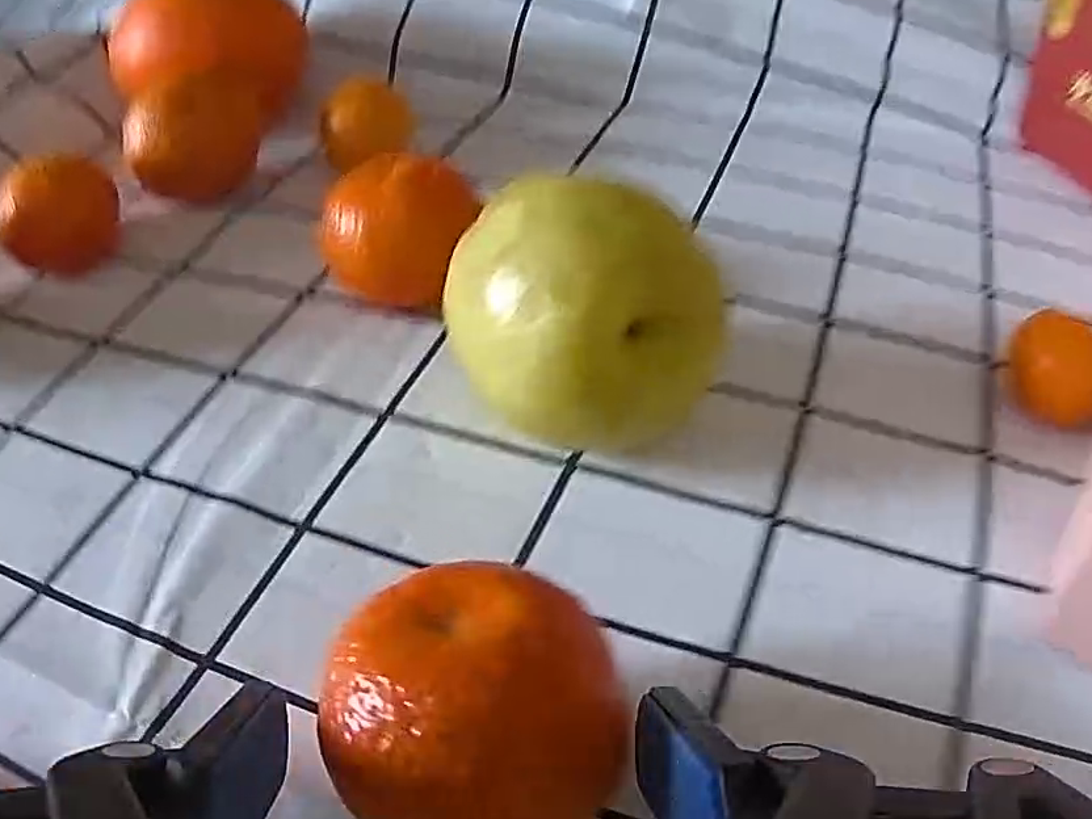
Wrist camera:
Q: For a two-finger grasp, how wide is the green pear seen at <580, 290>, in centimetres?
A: 6.0
